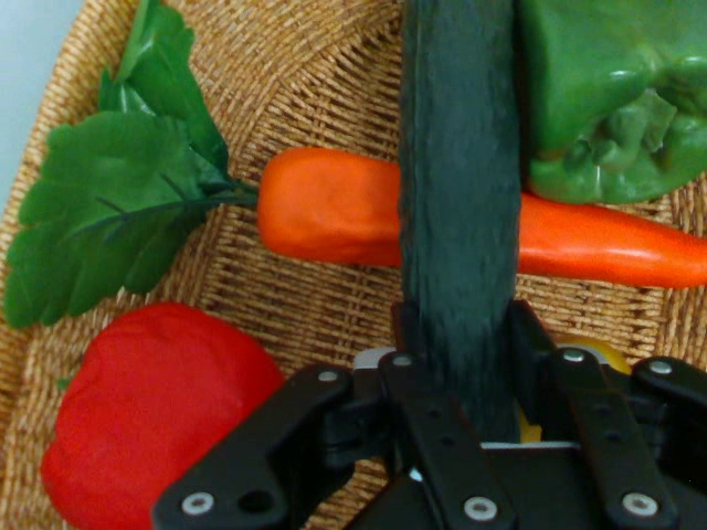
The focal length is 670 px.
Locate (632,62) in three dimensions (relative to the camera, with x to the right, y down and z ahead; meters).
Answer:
(0.082, -0.059, 0.198)

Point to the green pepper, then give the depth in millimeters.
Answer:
(602, 93), 203 millimeters

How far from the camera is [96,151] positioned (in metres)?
0.217

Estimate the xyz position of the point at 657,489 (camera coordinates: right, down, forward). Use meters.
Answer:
(0.044, 0.033, 0.097)

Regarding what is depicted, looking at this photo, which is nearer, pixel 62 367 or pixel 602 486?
pixel 602 486

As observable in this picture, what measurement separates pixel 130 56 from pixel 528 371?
0.535ft

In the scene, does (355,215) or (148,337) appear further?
(355,215)

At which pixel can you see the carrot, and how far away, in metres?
(333,211), 0.245 metres

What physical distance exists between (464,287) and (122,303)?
134 millimetres

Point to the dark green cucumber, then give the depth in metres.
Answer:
(458, 221), 0.190 metres

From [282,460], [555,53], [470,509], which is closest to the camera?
[470,509]

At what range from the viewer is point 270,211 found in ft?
0.812

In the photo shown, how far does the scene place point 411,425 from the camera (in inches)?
4.63

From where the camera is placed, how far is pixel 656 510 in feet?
0.304

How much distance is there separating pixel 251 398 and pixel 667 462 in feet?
0.385

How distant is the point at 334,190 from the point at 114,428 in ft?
0.363

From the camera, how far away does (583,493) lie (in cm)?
10.7

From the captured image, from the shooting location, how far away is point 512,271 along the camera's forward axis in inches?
7.59

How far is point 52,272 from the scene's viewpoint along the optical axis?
215mm

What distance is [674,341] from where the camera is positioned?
0.838 feet
